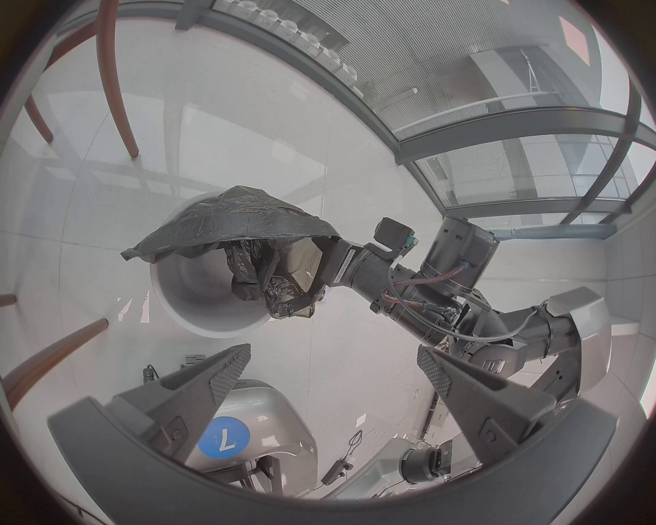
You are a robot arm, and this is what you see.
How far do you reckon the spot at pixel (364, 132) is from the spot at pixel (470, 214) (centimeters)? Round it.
199
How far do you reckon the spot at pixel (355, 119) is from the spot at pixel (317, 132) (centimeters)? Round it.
33
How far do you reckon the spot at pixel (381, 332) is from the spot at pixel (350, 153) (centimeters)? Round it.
98
